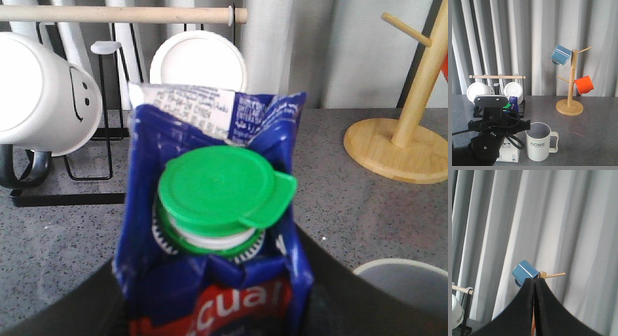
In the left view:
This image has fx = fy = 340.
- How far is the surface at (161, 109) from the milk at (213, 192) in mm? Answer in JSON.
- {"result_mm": 30}
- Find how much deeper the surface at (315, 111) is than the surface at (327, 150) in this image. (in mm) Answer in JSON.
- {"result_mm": 86}
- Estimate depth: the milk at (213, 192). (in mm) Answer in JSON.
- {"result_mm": 81}
